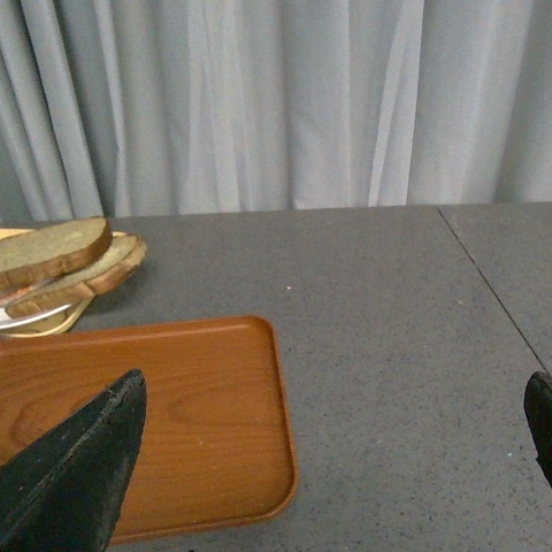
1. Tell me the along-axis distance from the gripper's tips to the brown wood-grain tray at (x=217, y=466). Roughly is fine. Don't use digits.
fifteen centimetres
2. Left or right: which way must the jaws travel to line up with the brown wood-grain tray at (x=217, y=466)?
left
